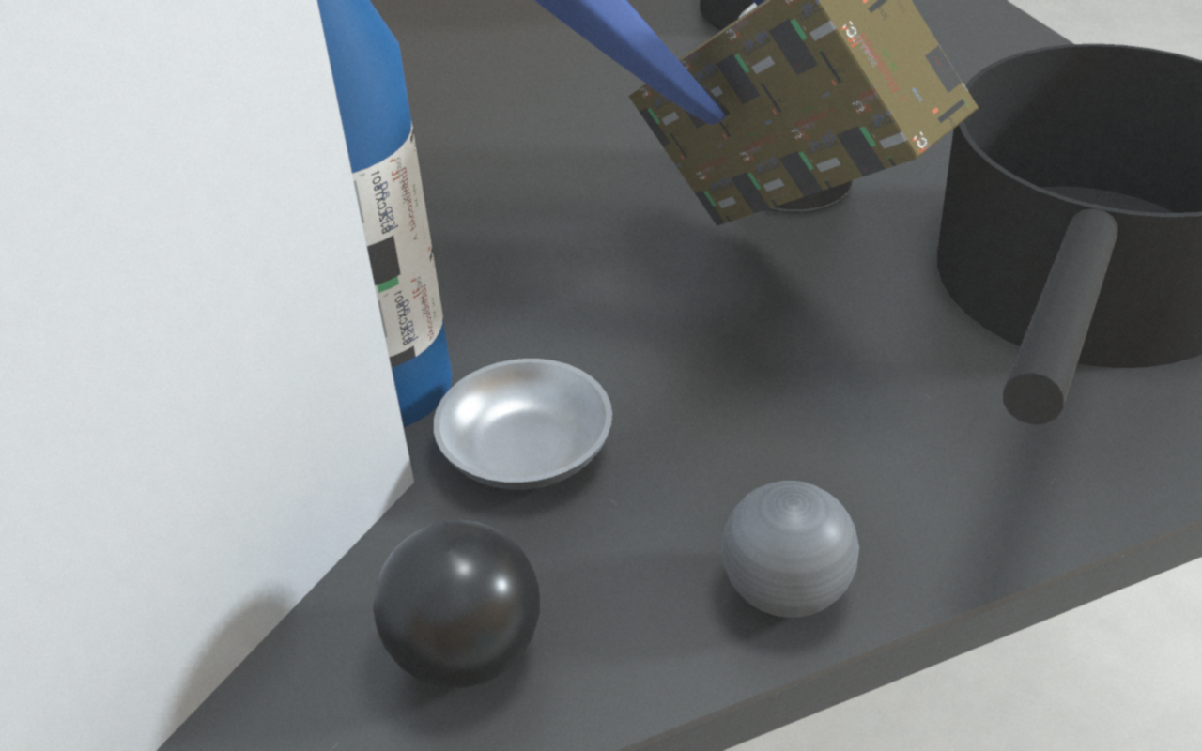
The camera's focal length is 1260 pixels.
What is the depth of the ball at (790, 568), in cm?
51.0
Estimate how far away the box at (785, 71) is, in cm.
55.1
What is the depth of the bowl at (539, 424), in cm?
60.9
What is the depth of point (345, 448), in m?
0.548
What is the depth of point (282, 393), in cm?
49.9
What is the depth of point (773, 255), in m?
0.731
